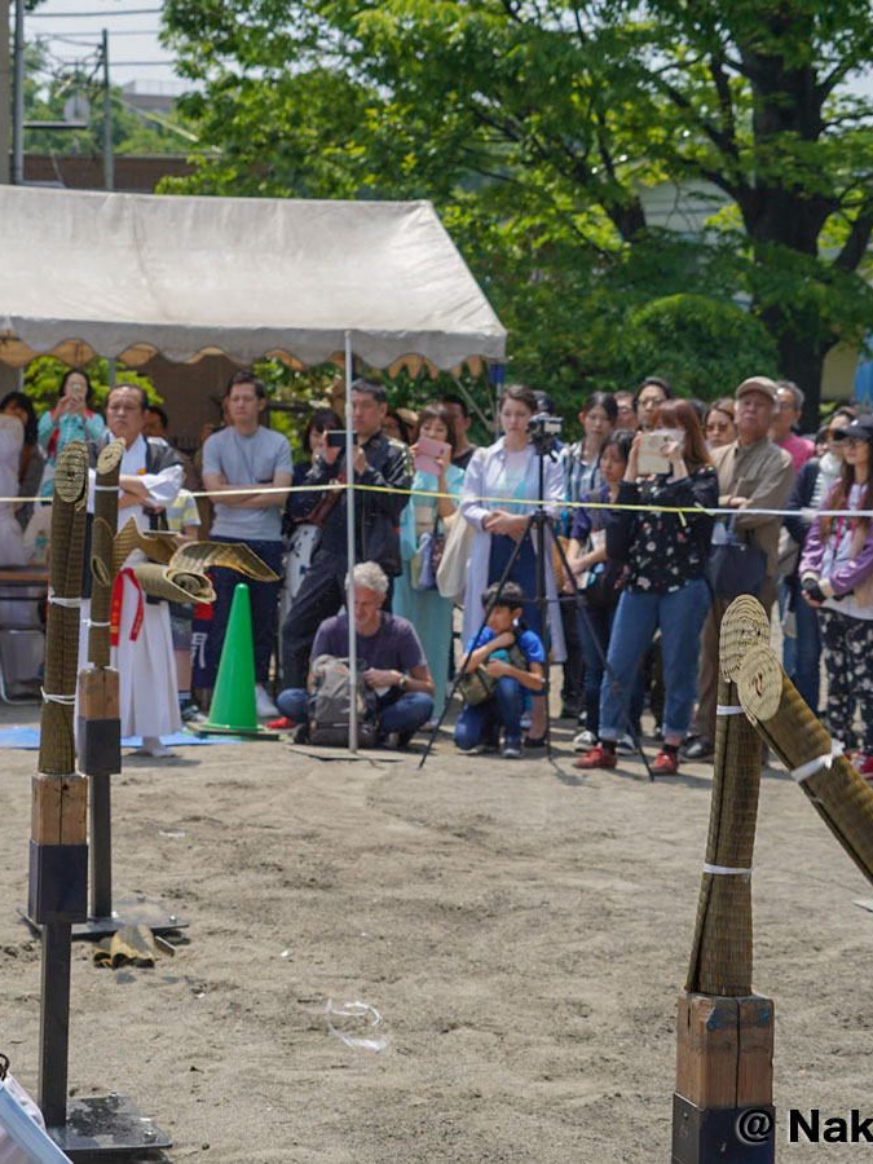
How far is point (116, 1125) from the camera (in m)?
4.117
